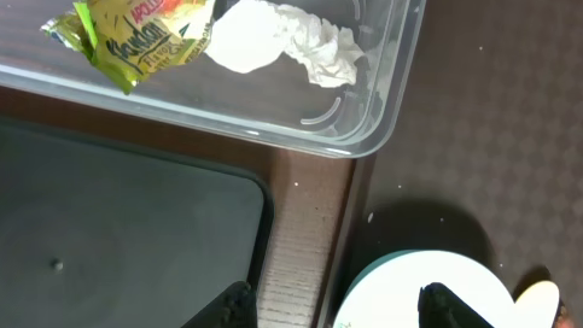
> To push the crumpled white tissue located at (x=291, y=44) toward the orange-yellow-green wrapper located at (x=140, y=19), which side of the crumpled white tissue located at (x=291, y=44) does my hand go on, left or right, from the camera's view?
right
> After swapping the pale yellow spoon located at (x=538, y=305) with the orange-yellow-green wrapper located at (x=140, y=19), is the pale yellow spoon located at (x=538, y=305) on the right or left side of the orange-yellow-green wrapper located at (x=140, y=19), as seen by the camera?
left
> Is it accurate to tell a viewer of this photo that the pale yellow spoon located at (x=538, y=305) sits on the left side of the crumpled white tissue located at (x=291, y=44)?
no
